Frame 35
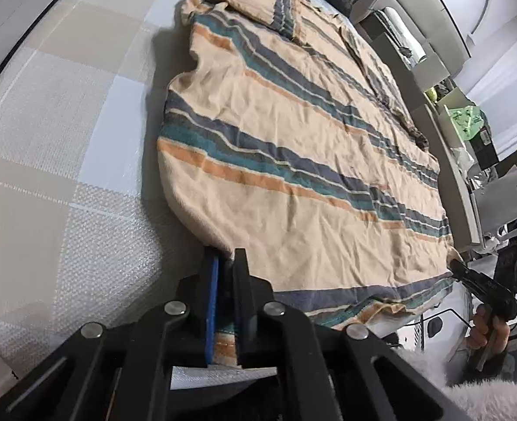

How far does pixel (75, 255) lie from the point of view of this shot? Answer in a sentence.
The depth of pixel (75, 255) is 105 mm.

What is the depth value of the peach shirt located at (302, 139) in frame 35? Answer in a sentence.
From the lens, the peach shirt located at (302, 139) in frame 35 is about 235 mm away.

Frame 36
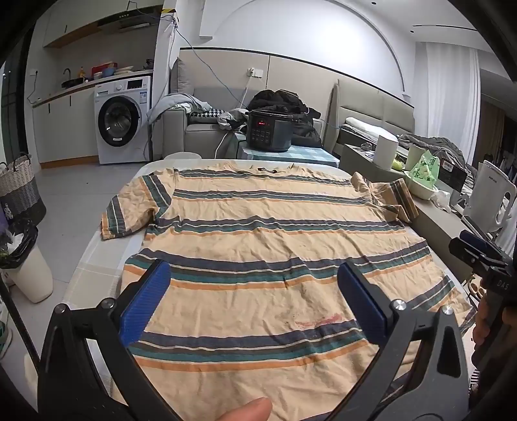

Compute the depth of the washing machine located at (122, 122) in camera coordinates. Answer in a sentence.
The depth of the washing machine located at (122, 122) is 1626 mm.

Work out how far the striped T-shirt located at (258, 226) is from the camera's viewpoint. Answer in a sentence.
From where the picture was taken, the striped T-shirt located at (258, 226) is about 347 mm away.

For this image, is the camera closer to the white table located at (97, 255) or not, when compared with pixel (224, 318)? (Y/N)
N

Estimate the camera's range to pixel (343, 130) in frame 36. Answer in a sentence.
Seen from the camera, pixel (343, 130) in frame 36 lies at a depth of 2493 mm.

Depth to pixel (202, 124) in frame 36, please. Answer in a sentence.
Looking through the camera, pixel (202, 124) in frame 36 is about 1734 mm away.

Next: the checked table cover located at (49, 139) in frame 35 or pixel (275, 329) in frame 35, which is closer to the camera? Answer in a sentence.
In the depth comparison of the checked table cover located at (49, 139) in frame 35 and pixel (275, 329) in frame 35, the closer one is pixel (275, 329) in frame 35.

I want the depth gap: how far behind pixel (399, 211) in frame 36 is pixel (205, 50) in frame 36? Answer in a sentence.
Pixel (205, 50) in frame 36 is more remote from the camera than pixel (399, 211) in frame 36 by 1609 mm.

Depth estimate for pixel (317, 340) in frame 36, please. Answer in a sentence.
The z-distance from the camera to pixel (317, 340) in frame 36 is 174 mm.

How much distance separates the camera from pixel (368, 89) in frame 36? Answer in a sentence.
The range from the camera to pixel (368, 89) in frame 36 is 2510 mm.

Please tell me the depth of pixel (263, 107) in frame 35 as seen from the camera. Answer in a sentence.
Seen from the camera, pixel (263, 107) in frame 35 lies at a depth of 217 mm.

